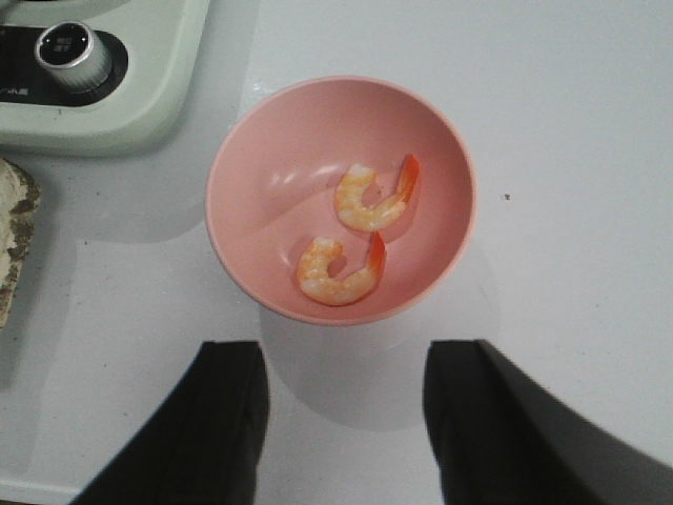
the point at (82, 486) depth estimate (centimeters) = 27.6
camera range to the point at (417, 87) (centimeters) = 34.6
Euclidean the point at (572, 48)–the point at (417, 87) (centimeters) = 10.7
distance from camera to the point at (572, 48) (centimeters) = 34.9
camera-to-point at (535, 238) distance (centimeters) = 30.6
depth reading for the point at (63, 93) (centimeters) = 28.6
